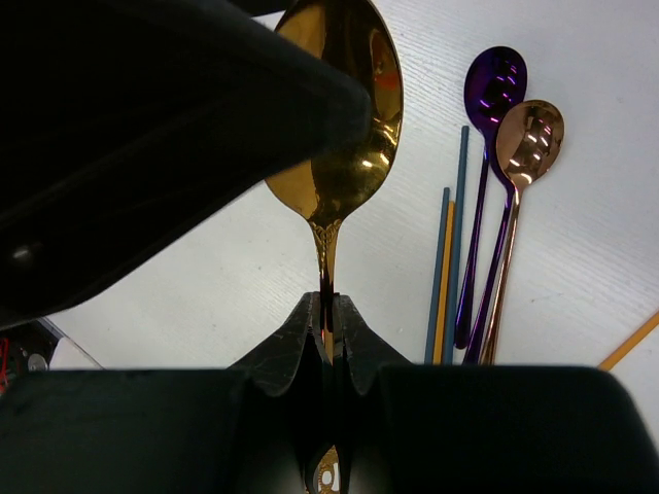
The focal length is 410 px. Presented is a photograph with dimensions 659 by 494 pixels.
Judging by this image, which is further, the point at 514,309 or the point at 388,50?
the point at 514,309

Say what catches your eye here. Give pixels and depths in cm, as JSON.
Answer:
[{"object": "gold spoon", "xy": [344, 183], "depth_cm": 12.1}]

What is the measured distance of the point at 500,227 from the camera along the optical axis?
0.919ft

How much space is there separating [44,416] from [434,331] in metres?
0.292

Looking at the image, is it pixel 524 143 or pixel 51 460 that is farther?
pixel 524 143

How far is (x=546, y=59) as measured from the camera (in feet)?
0.873

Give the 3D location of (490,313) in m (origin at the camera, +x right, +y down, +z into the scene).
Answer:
(0.117, 0.048, 0.287)

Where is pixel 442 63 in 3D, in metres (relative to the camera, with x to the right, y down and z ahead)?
(0.083, -0.130, 0.289)

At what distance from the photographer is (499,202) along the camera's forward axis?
0.281m

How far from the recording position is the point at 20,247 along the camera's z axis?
0.206ft

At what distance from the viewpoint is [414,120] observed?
298mm

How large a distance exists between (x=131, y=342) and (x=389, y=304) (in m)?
0.267

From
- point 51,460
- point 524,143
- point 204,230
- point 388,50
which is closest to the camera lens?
point 51,460

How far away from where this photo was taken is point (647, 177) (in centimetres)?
25.2

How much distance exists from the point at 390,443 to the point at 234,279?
1.119 ft

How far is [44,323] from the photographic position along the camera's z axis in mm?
448

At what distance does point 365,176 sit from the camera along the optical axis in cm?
12.1

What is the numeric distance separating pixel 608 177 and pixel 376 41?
0.228m
